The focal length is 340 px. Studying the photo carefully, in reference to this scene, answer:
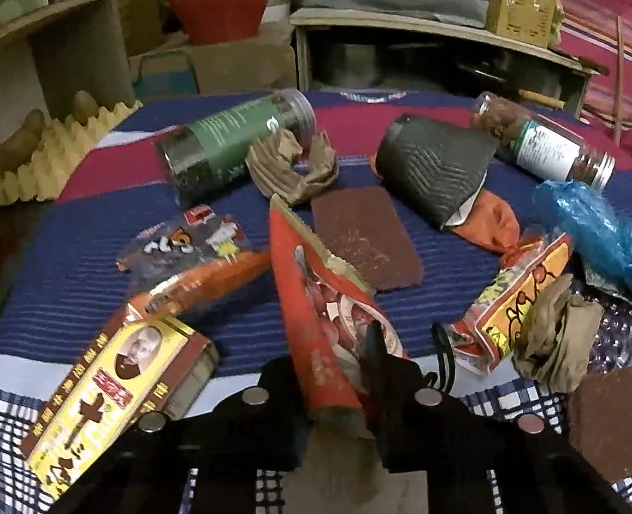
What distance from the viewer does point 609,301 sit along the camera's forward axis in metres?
0.159

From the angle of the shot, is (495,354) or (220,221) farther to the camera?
(220,221)

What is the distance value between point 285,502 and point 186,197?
20.6 centimetres

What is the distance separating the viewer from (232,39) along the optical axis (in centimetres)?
58.2

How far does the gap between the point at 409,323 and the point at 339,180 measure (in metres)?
0.135

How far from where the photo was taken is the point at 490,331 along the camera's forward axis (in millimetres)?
147

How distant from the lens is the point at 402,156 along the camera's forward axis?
0.718 feet

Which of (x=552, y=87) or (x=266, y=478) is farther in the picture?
(x=552, y=87)

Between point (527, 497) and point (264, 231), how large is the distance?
20.8 cm

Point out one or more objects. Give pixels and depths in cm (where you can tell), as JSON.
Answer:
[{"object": "yellow box", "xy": [117, 384], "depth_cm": 13.3}, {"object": "red snack wrapper", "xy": [324, 318]}]

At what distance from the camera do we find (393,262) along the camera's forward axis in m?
0.194

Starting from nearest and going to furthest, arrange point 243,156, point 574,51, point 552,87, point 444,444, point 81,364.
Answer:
point 444,444
point 81,364
point 243,156
point 552,87
point 574,51

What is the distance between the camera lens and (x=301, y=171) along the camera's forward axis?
0.239 meters

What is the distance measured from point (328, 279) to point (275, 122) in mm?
172

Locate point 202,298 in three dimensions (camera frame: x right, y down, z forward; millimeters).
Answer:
(-53, 19, 150)

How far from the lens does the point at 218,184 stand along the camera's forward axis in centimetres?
24.2

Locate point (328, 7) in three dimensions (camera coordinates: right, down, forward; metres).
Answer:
(0.019, -0.646, 0.704)

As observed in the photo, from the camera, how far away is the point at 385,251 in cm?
19.8
